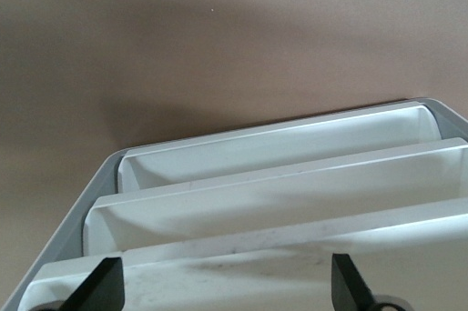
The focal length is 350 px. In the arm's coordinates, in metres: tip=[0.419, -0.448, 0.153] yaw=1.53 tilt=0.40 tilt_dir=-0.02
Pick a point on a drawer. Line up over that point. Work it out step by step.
Drawer: at (275, 270)
Going straight down, the gripper lands at: (229, 259)
Gap right in the image ~ 0.022 m
Gap up in the image ~ -0.007 m
Image right, in the arm's axes = (cos(yaw), sin(yaw)) = (cos(1.53), sin(1.53)) = (0.041, 0.999)
Image up, in the arm's axes = (-sin(yaw), cos(yaw)) = (-0.999, 0.041)
Move = gap right * image right + gap up * image up = 0.022 * (0.041, 0.999) + (-0.007) * (-0.999, 0.041) = (0.008, 0.022) m
New position = tip + move = (0.419, -0.448) + (0.008, 0.022) = (0.427, -0.426) m
Length of the move = sqrt(0.008**2 + 0.022**2) = 0.023 m
Lined up before the move (within 0.02 m)? 0.023 >= 0.02, so no
